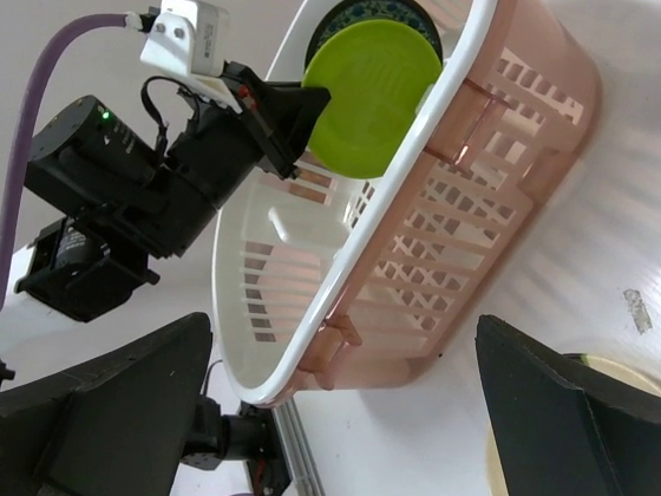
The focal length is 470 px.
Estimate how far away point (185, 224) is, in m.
0.340
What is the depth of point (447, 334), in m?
0.427
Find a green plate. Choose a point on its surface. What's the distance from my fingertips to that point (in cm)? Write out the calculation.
Where the fingertips would meet: at (341, 323), depth ≈ 14.9 cm
Green plate: at (377, 66), depth ≈ 43.0 cm
Forward = object depth - fingertip depth = 43.0 - 14.9 = 28.1 cm
Right of the fingertips ≈ 2.2 cm
Down from the fingertips ≈ -20.2 cm
Total distance = √(forward² + right² + down²) = √(28.1² + 2.2² + (-20.2)²) = 34.7 cm
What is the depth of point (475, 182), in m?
0.315
